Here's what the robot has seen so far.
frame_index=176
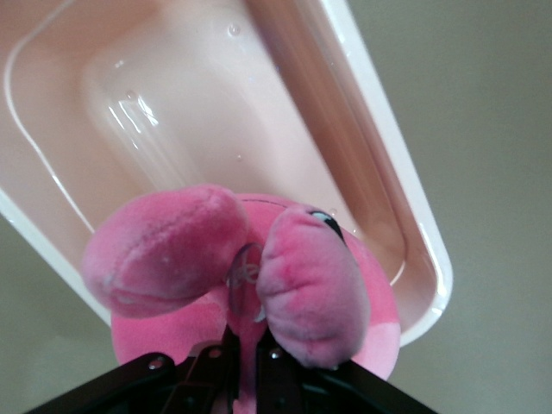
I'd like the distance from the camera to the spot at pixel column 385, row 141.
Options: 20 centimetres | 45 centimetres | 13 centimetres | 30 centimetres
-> 20 centimetres
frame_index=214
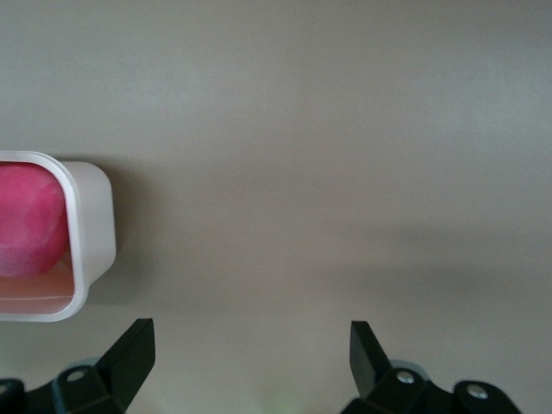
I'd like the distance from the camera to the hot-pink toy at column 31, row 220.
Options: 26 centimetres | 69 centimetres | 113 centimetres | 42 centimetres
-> 42 centimetres
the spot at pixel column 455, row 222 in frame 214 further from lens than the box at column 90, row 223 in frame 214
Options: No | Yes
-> Yes
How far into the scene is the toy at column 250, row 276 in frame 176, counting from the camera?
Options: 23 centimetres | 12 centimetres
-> 12 centimetres
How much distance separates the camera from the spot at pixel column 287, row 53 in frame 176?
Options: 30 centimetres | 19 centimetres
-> 30 centimetres
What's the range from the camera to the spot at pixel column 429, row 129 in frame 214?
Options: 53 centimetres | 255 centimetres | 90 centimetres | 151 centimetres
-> 53 centimetres
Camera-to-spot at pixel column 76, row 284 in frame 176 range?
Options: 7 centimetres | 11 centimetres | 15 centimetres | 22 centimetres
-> 22 centimetres
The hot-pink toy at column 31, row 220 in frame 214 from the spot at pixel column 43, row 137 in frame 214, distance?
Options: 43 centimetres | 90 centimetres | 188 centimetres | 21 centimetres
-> 21 centimetres
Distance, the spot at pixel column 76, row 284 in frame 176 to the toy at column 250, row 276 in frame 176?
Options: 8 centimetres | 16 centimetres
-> 16 centimetres
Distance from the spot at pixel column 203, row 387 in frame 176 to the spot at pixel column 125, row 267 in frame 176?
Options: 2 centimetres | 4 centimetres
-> 4 centimetres
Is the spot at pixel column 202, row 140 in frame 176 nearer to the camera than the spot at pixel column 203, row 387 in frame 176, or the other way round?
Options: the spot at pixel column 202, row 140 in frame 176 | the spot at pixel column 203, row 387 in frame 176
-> the spot at pixel column 203, row 387 in frame 176
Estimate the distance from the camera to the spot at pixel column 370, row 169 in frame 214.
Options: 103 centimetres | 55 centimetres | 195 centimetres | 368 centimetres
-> 55 centimetres
